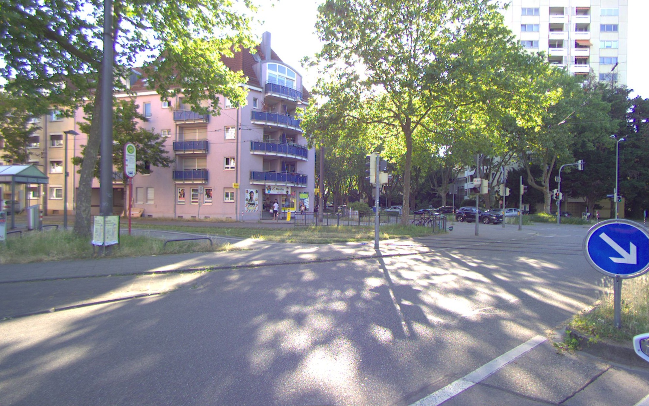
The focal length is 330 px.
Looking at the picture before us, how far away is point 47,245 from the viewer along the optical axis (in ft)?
33.7

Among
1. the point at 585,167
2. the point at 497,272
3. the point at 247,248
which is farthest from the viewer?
the point at 585,167

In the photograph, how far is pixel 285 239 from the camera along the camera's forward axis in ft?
47.5

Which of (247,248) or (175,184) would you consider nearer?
(247,248)

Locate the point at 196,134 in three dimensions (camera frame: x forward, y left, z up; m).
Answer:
(32.48, 12.70, 6.63)

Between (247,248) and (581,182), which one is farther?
(581,182)

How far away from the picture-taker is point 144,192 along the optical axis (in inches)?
1318

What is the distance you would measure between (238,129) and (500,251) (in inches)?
988

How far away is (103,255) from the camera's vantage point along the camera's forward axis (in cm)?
977

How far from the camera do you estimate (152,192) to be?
1306 inches

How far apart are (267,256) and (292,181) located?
24394 mm

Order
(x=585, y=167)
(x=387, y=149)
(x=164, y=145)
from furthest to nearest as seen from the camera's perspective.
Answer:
(x=585, y=167) → (x=164, y=145) → (x=387, y=149)

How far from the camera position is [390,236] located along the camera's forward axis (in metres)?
16.2

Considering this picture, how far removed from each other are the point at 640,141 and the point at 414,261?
53.2 meters

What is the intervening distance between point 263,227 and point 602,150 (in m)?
50.2

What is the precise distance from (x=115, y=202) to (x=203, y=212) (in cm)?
1773

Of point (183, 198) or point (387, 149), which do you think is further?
point (183, 198)

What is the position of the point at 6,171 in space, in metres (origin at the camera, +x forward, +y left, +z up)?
(16.29, 15.71, 1.59)

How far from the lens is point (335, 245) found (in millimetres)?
12645

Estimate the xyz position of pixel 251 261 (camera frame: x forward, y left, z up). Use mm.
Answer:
(8812, 1987, -1428)

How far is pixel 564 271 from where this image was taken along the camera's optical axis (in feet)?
27.0

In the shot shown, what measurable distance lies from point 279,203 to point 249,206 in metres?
3.38

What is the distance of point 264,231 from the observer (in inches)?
715
